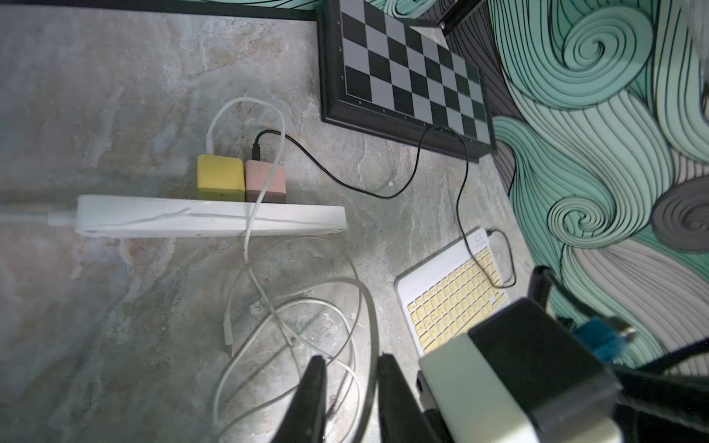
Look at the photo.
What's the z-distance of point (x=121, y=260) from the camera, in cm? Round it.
21 cm

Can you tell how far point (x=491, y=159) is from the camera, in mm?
549 mm

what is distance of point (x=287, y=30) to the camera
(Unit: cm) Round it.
34 cm

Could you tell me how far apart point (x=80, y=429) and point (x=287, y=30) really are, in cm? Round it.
44 cm

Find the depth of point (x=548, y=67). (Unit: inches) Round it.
19 in

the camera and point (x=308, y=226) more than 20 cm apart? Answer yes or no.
yes

